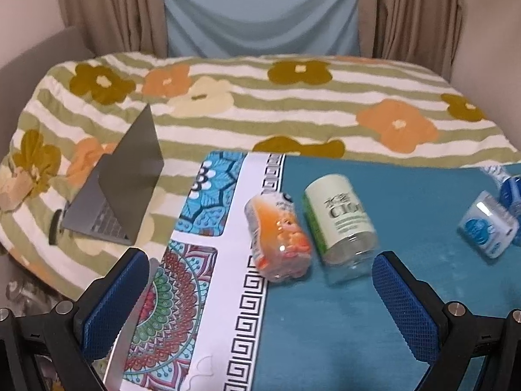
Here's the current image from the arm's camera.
Need depth of the table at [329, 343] from the camera. Measure in centimetres. A rough figure will do. -> around 22 centimetres
Need depth of the half-open grey laptop from the camera. Measure in centimetres. A rough figure will do. -> around 50 centimetres
Need depth of the flowered bed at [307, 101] from the camera. Measure in centimetres. A rough figure will do. -> around 89 centimetres
Need depth of the white-and-blue cup at [487, 223] from the camera. Measure in centimetres. A rough figure will do. -> around 24 centimetres
Need depth of the orange cup at [278, 239] from the camera. Measure in centimetres. A rough figure will do. -> around 25 centimetres
What's the real length of the orange cup at [278, 239], longest dimension, in centimetres? A rough figure will do. -> around 10 centimetres
Does the orange cup at [278, 239] fit in 11 centimetres of space side to side? -> yes
